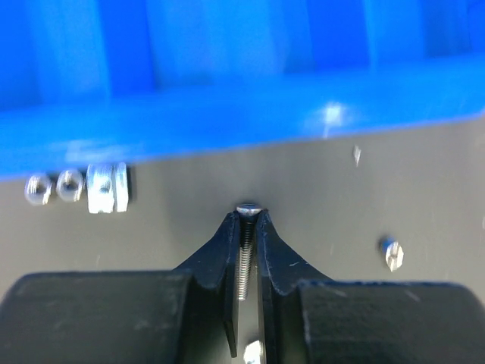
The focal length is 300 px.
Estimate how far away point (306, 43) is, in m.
0.15
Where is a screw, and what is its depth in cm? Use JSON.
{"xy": [392, 250], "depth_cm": 15.4}
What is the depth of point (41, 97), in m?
0.14
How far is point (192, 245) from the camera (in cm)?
15.2
